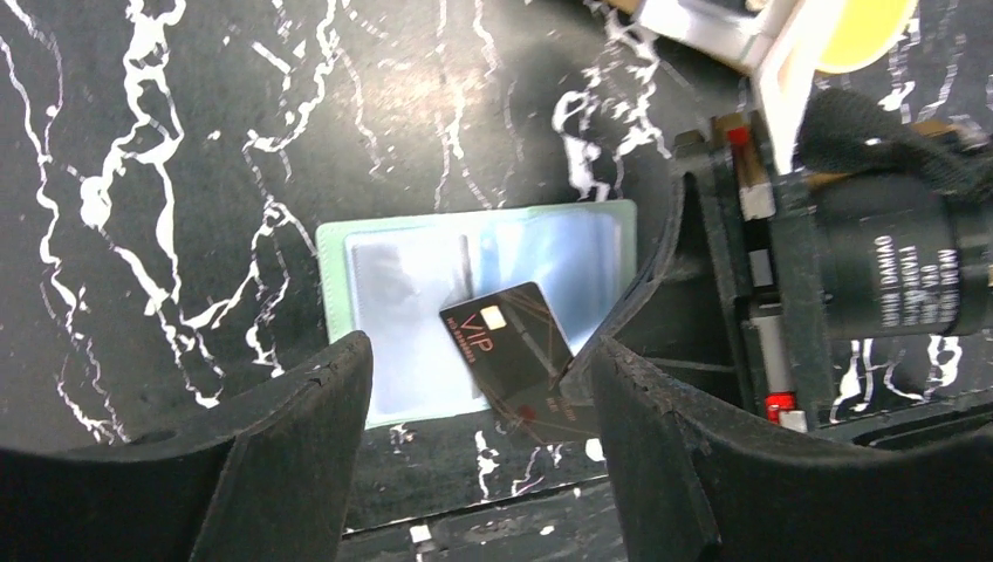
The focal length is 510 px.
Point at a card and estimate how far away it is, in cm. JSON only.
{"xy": [505, 330], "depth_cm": 24.1}
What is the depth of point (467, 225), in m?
0.248
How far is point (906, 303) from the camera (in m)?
0.143
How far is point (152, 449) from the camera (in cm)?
6.7
